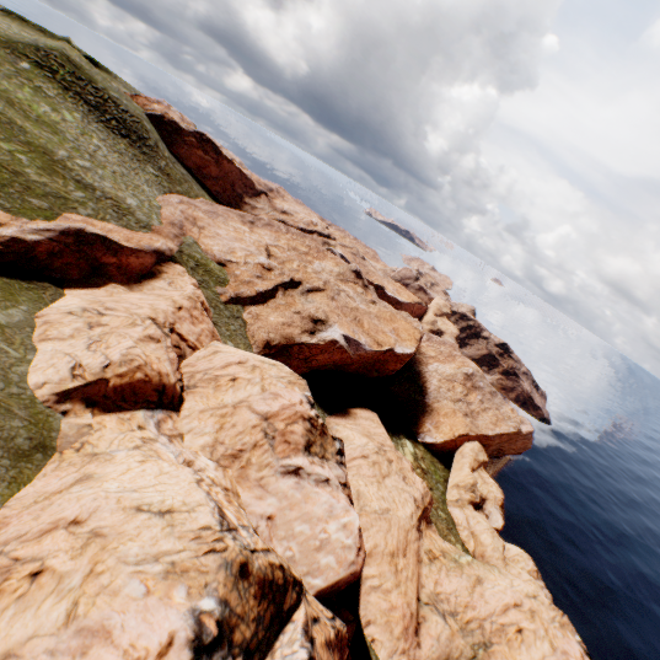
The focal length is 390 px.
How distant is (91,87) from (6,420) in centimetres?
5326

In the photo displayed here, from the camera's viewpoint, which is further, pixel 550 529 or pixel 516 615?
pixel 550 529

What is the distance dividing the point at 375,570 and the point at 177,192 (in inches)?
2068

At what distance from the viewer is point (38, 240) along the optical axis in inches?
1028

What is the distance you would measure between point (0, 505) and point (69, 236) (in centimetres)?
1883

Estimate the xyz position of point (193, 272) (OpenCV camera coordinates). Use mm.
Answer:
(-13489, -5639, 40701)

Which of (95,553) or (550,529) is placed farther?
(550,529)

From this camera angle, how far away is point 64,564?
38.0 ft

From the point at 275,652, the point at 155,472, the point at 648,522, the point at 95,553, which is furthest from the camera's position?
the point at 648,522

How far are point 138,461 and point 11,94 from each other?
43.1 m

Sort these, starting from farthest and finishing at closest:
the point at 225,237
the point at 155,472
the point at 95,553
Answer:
the point at 225,237 → the point at 155,472 → the point at 95,553

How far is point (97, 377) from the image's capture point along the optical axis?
20323 mm

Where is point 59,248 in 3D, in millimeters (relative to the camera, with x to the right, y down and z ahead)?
(-17565, -5197, 27239)

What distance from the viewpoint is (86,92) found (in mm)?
52949

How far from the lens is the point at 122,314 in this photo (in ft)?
83.9

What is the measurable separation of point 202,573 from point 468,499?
39686mm

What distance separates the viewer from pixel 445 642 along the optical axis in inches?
934

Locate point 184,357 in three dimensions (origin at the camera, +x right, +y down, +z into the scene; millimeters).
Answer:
(-10012, 1985, 28106)

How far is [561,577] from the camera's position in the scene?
45426 millimetres

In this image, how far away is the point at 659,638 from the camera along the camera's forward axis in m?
44.5

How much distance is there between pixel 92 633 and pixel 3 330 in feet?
54.4

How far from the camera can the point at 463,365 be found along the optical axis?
231 feet

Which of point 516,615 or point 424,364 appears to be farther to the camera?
point 424,364
